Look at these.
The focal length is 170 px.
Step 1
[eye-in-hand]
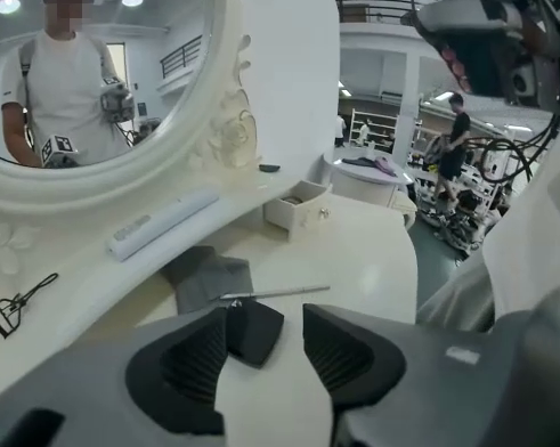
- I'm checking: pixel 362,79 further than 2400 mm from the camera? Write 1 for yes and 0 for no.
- 1
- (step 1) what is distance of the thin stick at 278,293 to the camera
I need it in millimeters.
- 230 mm
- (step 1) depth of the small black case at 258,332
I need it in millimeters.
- 166 mm
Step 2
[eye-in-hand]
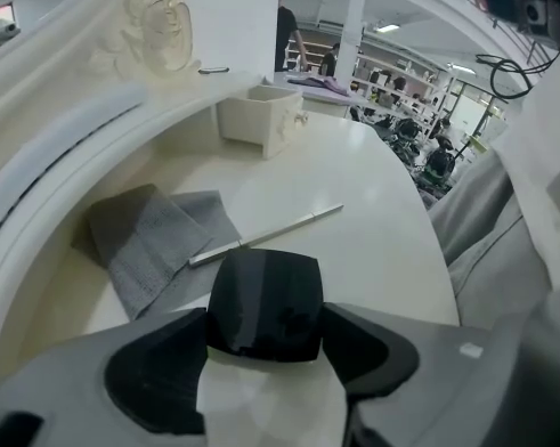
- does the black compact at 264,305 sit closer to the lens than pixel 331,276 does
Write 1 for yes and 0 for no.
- 1
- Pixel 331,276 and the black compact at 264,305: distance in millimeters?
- 62 mm
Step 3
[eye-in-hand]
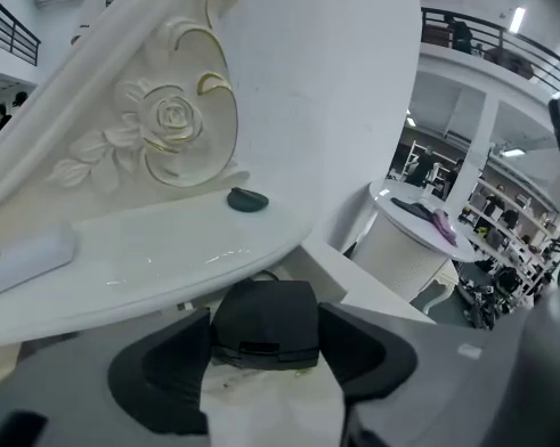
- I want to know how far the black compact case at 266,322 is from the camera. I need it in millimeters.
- 95 mm
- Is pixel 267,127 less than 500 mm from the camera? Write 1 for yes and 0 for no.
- 1
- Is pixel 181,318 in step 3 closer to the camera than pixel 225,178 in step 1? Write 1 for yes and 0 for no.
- 1
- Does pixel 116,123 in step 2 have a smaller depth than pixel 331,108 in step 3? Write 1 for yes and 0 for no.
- 1
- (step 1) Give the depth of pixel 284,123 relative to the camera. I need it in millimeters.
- 608 mm
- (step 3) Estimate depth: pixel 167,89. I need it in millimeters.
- 119 mm
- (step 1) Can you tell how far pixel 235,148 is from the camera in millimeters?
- 347 mm
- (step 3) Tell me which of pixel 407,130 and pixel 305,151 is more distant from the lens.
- Pixel 407,130
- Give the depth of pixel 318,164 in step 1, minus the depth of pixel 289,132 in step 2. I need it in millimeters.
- 960 mm
